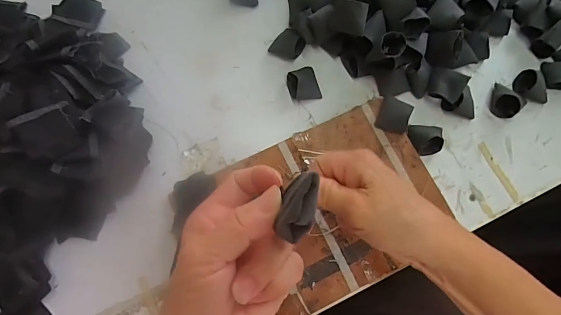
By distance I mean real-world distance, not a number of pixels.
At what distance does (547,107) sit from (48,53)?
0.568m

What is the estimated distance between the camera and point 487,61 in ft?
1.476

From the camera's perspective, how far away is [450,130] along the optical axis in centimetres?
42.8

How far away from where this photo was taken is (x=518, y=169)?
41.5 cm

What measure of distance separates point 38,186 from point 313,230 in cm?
27.3

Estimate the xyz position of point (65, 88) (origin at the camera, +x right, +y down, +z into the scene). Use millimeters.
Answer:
(-221, -70, 365)

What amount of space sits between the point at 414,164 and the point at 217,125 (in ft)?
0.761

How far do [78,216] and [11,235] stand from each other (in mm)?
58

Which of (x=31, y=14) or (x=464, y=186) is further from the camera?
(x=31, y=14)

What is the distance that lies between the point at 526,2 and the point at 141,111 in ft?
1.609

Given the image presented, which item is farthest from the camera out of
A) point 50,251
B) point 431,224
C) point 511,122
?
point 511,122

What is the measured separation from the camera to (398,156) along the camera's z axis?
403 mm

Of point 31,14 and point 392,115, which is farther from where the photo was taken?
point 31,14

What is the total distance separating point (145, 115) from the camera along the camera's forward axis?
0.420m

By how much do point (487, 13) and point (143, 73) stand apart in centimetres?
41.7

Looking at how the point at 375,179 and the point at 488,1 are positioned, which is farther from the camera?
the point at 488,1

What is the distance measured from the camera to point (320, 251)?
0.377m

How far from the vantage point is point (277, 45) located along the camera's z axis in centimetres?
44.4

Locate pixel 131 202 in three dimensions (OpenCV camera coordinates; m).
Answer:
(-0.168, 0.051, 0.400)

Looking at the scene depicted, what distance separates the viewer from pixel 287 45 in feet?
1.449

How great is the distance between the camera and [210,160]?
16.20 inches

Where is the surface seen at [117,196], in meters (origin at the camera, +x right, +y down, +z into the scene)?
(-0.181, 0.044, 0.393)

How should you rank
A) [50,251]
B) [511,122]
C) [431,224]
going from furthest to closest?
[511,122] > [50,251] > [431,224]
